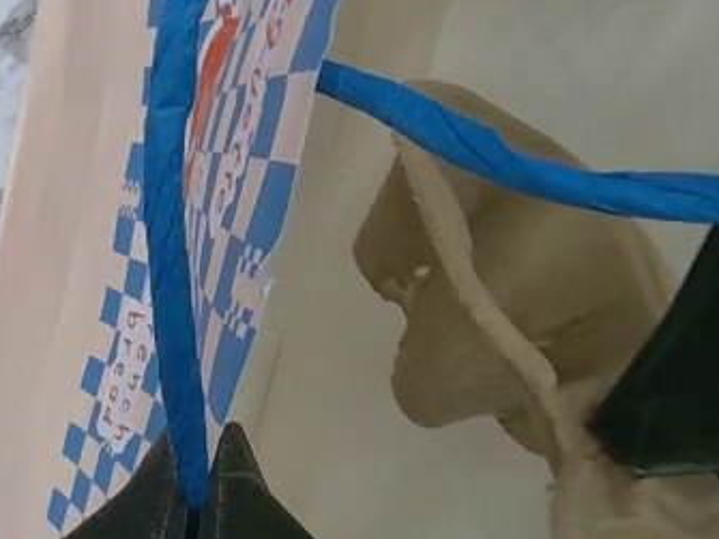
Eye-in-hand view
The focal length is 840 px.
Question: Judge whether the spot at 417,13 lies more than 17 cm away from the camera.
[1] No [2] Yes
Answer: [2] Yes

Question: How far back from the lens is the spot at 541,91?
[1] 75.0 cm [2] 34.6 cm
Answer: [2] 34.6 cm

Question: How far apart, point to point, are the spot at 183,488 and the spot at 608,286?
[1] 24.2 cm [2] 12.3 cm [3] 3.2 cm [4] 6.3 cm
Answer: [2] 12.3 cm

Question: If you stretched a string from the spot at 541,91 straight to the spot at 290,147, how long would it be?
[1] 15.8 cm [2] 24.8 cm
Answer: [2] 24.8 cm

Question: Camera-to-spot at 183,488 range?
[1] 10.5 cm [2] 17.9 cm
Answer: [1] 10.5 cm

